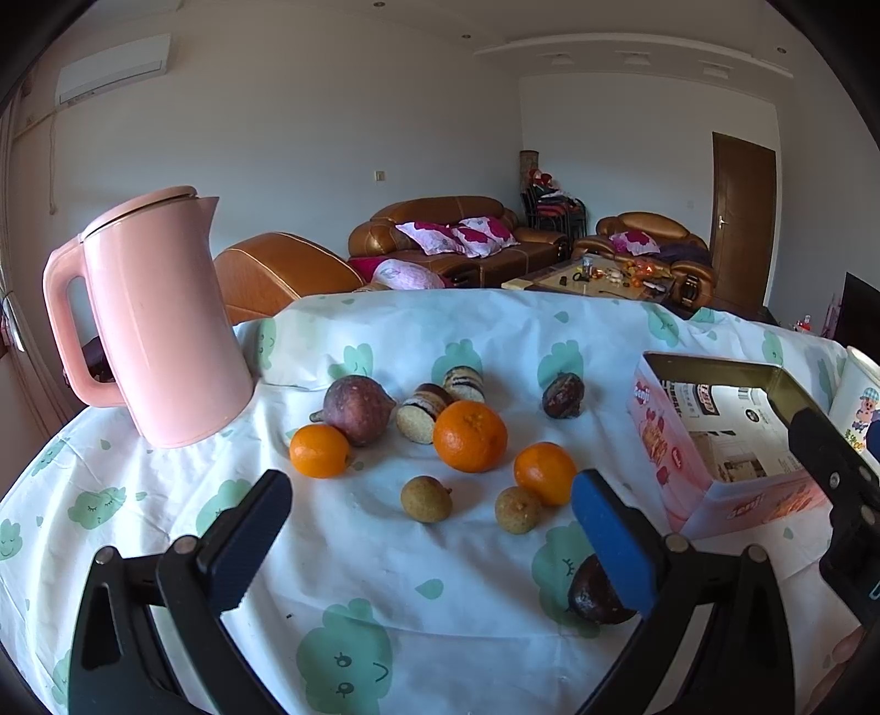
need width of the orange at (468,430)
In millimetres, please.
46
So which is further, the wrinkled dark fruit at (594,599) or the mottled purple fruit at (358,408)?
mottled purple fruit
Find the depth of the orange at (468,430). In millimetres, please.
198
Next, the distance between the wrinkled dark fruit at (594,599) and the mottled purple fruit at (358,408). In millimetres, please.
177
